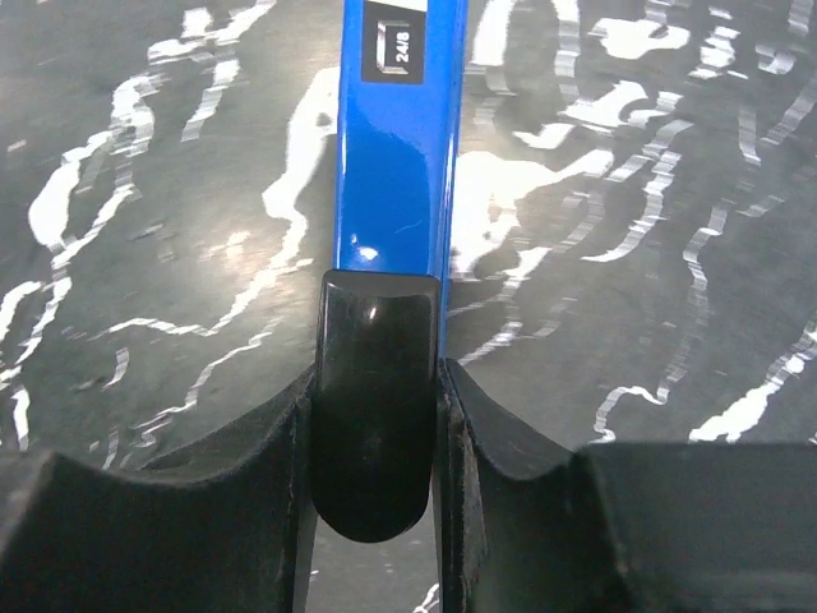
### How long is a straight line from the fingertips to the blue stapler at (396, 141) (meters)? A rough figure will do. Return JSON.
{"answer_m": 0.06}

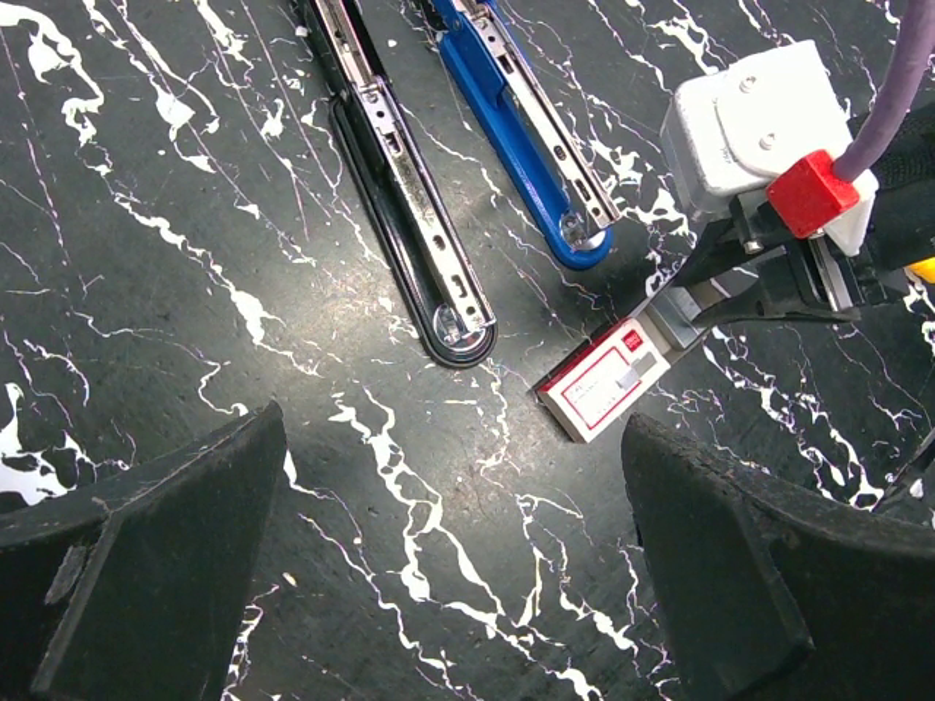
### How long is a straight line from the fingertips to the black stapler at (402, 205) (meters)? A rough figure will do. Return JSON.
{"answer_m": 0.17}

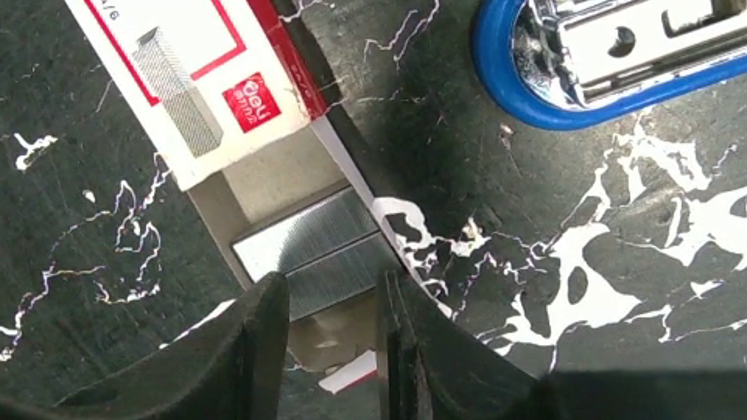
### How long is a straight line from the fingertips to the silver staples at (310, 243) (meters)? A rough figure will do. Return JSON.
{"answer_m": 0.01}

